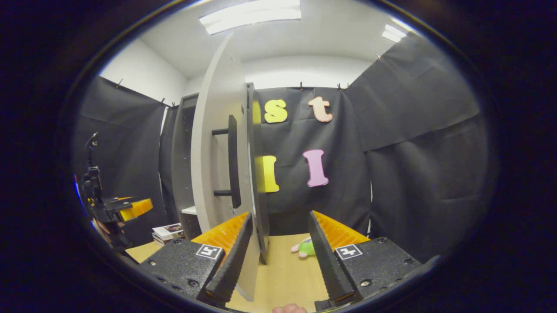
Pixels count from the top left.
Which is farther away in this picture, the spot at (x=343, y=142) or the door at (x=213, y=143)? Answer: spot at (x=343, y=142)
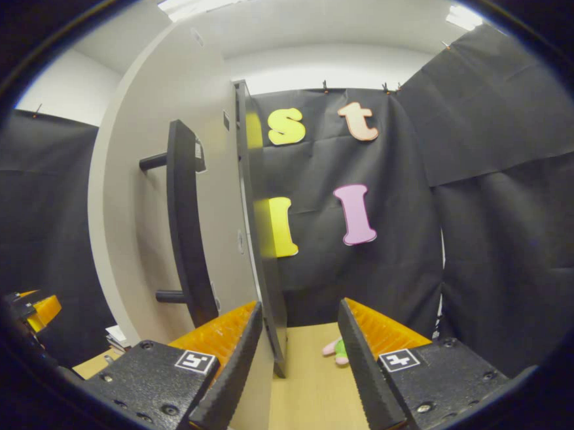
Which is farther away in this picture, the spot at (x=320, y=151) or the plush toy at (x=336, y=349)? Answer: spot at (x=320, y=151)
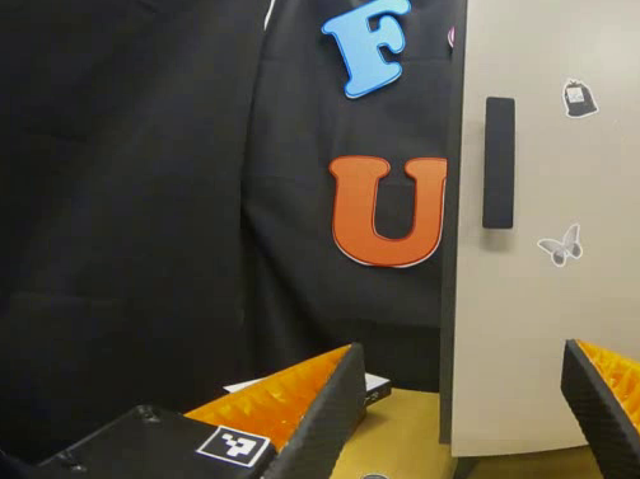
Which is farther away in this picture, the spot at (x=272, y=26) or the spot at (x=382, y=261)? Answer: spot at (x=272, y=26)
